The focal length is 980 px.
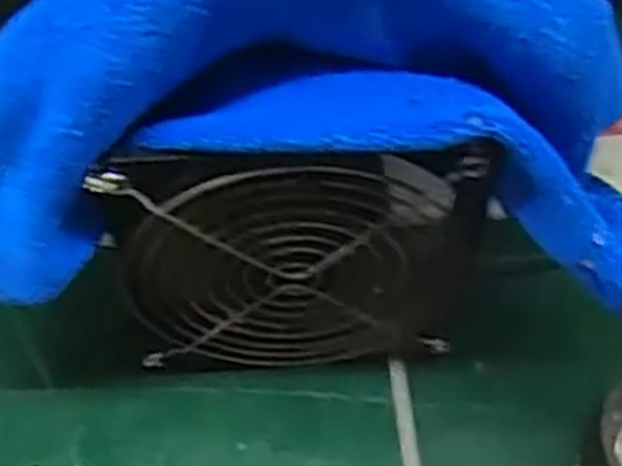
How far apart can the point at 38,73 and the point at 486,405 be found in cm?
20.1

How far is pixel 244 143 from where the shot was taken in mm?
276

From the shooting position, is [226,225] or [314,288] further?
[314,288]

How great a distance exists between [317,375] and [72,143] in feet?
0.485

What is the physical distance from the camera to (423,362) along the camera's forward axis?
0.377 meters

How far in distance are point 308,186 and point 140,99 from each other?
5.8 centimetres

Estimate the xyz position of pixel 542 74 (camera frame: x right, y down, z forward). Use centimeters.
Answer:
(6.6, -4.5, 29.0)

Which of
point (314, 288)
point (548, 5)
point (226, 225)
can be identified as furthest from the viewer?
point (314, 288)

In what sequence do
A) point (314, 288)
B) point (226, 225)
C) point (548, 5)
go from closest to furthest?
point (548, 5) → point (226, 225) → point (314, 288)

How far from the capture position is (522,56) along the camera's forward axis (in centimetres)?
28.4

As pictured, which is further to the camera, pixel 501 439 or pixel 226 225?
pixel 501 439

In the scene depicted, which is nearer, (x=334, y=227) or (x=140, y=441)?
(x=334, y=227)

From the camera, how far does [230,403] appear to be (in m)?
0.364

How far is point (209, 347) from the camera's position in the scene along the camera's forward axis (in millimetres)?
365

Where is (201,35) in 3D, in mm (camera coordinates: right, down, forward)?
(-29, -52, 263)

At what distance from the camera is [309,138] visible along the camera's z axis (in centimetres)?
27.4

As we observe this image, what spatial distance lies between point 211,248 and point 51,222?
5.4 centimetres

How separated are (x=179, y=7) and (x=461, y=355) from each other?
18.7cm

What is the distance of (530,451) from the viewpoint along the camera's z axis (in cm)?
35.6

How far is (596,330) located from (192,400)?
0.155 metres

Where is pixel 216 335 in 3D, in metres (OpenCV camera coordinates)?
(-0.035, 0.038, 0.356)

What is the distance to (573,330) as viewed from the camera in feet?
1.245

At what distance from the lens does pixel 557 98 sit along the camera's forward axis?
0.974 feet
